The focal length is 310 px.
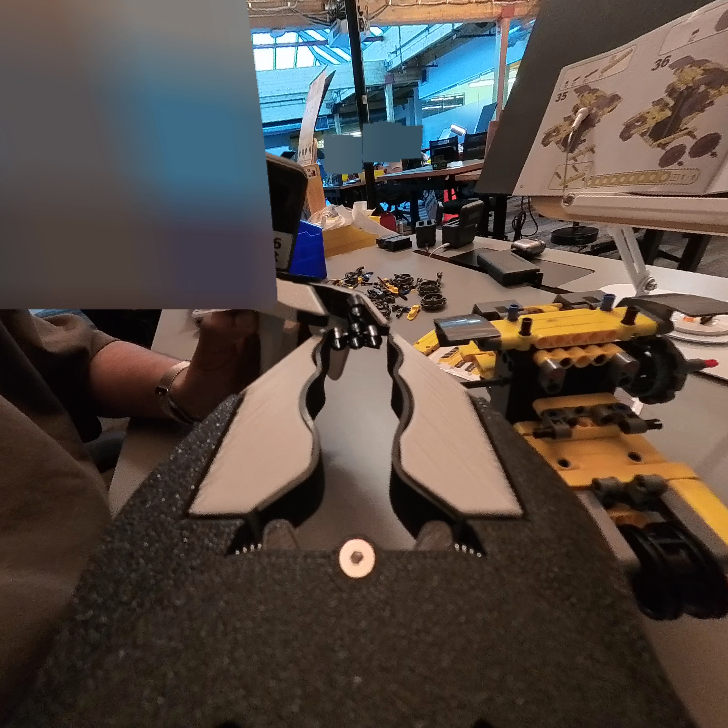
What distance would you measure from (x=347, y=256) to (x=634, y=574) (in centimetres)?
79.5

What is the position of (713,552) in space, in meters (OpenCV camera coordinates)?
(0.123, 0.066, 0.108)

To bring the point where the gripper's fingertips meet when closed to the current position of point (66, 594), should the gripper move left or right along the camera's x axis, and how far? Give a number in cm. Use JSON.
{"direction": "left", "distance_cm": 16.5}

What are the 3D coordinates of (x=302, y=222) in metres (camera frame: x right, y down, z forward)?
(-0.147, -0.339, 0.734)

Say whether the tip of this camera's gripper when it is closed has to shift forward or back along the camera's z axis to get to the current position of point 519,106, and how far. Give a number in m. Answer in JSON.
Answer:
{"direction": "forward", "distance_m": 0.230}

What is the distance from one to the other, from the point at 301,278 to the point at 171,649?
0.691 ft

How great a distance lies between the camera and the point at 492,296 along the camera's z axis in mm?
473

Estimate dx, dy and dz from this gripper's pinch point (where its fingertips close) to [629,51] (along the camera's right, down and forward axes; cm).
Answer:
(24.0, -26.8, 12.4)

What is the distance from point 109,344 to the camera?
0.338 metres

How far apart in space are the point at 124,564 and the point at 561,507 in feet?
0.279

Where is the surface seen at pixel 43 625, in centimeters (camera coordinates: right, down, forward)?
(-16.1, 13.1, 15.3)

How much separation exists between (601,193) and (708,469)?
24.1 centimetres

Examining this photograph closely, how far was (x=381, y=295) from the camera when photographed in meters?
0.515

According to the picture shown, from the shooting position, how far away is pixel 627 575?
0.362ft

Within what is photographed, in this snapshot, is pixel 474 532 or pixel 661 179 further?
pixel 661 179

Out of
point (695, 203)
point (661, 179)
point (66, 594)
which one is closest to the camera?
point (66, 594)

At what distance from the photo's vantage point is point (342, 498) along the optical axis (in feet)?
0.745

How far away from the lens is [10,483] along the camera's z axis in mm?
178

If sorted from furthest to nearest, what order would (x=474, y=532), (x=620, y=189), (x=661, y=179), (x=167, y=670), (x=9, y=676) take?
(x=620, y=189) → (x=661, y=179) → (x=9, y=676) → (x=474, y=532) → (x=167, y=670)

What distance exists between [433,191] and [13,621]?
388.8 cm

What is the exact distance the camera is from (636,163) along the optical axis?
0.265 metres

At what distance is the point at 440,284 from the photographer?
55.0cm

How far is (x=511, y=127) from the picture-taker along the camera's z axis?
0.391 metres

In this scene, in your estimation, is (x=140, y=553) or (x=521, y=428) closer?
(x=140, y=553)

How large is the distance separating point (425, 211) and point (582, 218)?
405.5 centimetres

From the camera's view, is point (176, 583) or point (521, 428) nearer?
point (176, 583)

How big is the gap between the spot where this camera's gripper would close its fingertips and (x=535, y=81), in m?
0.435
